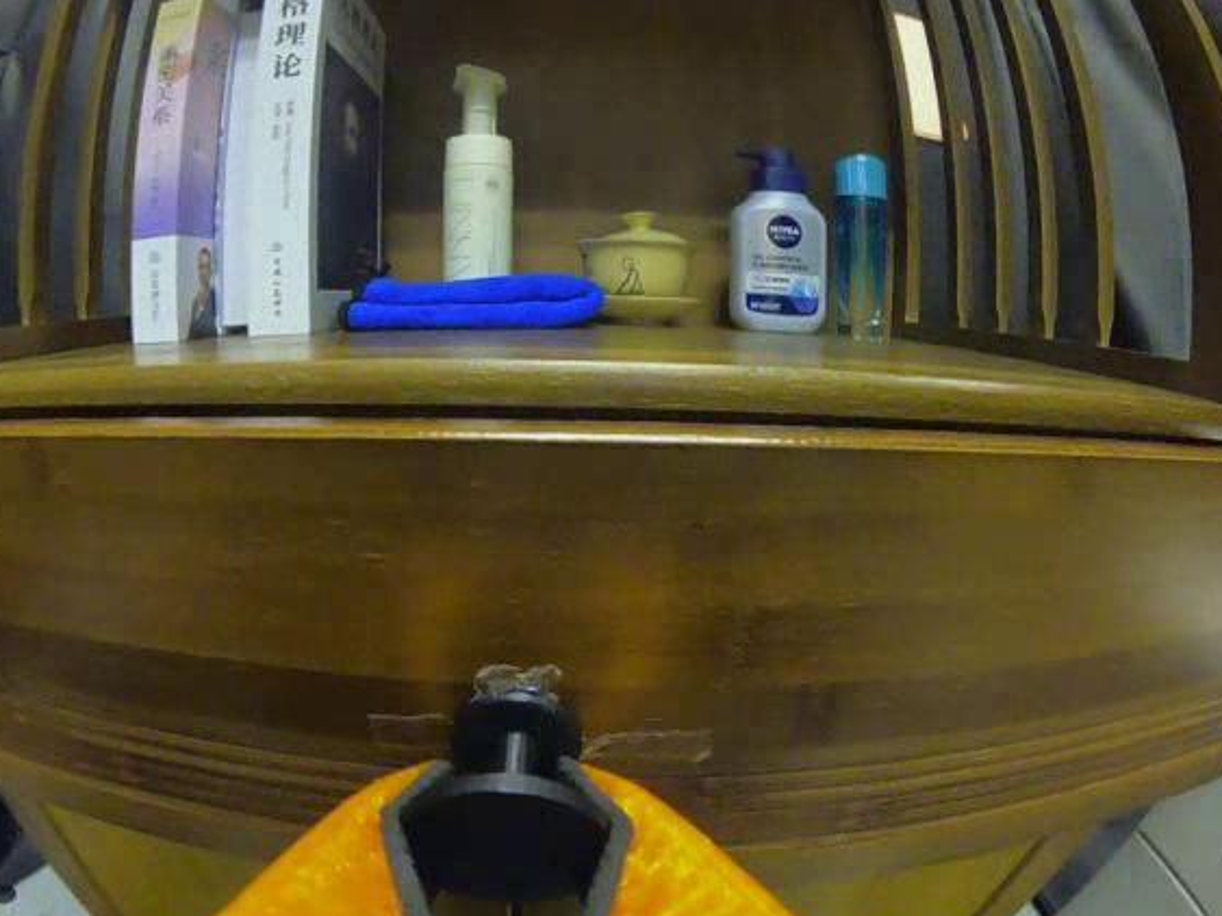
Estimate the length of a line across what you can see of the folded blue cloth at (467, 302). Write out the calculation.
Actual size: about 13.4 cm
Edge pixels: (348, 304), (604, 300)
Size in pixels = sqrt((604 - 348)^2 + (304 - 300)^2) = 256 px
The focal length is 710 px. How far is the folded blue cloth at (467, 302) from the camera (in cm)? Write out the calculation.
Depth = focal length * actual size / size in pixels = 710 * 13.4 / 256 = 37.2 cm
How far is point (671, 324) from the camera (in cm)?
41.9
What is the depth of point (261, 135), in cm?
29.9
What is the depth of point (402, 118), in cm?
46.2
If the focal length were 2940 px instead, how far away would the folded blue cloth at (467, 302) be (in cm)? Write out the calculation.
Depth = focal length * actual size / size in pixels = 2940 * 13.4 / 256 = 153.9 cm
